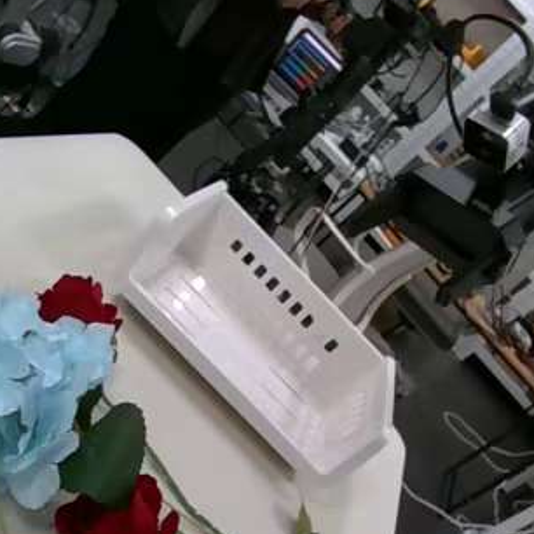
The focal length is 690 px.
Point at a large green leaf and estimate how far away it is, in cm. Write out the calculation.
Position in the image: (110, 458)
Opposite edges: (82, 440), (140, 463)
Size in the image = √((140 − 82)² + (463 − 440)²) = 62 px
True size ≈ 4.7 cm
Depth = focal length × true size ÷ size in the image = 690 × 4.7 ÷ 62 = 52.3 cm
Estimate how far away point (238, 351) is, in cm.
93.0
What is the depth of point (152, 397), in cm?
72.9
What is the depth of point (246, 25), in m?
1.612
